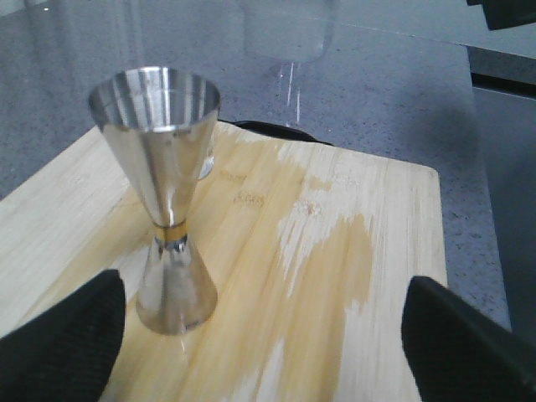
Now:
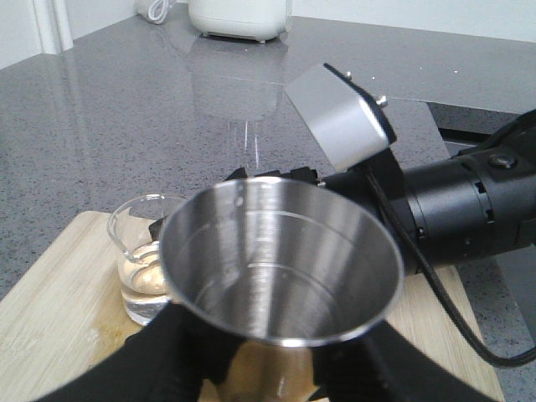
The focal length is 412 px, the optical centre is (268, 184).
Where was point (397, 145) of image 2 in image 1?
[423, 80]
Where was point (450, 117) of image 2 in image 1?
[490, 63]
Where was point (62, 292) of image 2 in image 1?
[106, 153]
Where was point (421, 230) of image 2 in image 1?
moved
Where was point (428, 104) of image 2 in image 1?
[467, 47]
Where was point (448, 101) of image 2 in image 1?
[490, 47]
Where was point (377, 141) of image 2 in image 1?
moved
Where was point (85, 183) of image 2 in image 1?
hidden
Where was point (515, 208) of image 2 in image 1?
moved
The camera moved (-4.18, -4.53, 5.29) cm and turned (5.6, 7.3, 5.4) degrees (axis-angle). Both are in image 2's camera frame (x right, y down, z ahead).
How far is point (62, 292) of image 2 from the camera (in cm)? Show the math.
Match in image 1: (106, 153)
Lens distortion: small
Without the rotation = (106, 153) rotated by (-5.6, -7.3, -5.4) degrees = (42, 212)
Shift in y = 212 - 292 = -80 px
Pixels from centre = 212 - 184 = 28 px
Depth = (focal length × move down - pixels from centre × move ahead) / shift = (412 × (-4.53) - 28 × 5.29) / (-80) = (-1866.36 - 148.12) / (-80) = -2014.48 / (-80) = 25.2 cm
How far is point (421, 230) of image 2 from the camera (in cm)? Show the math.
Match in image 1: it moved, so can't triangulate
Depth ≈ 21.0 cm
